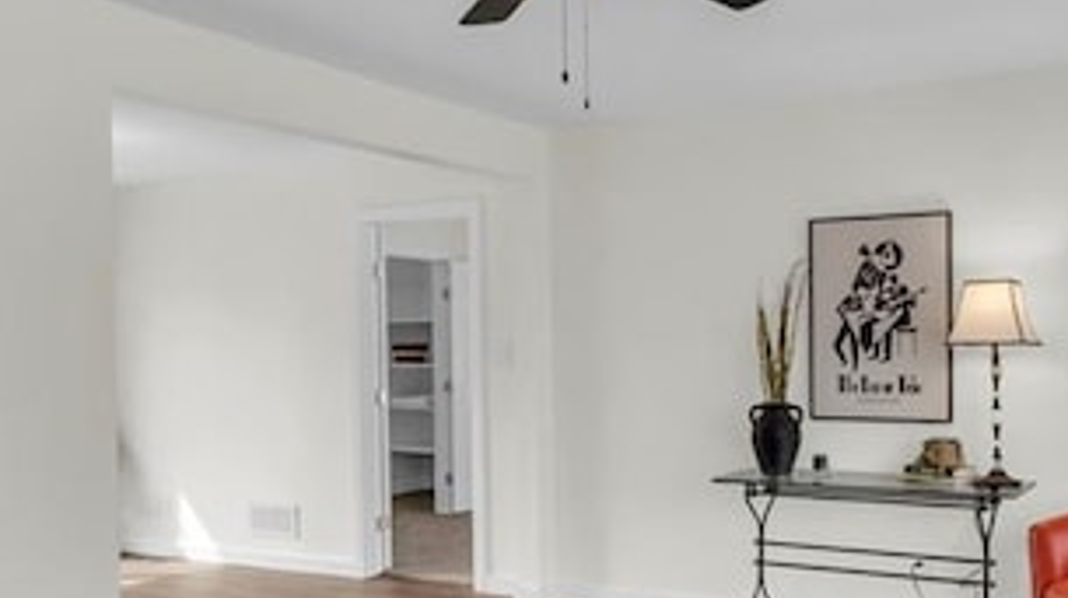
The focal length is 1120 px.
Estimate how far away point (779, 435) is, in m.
4.80
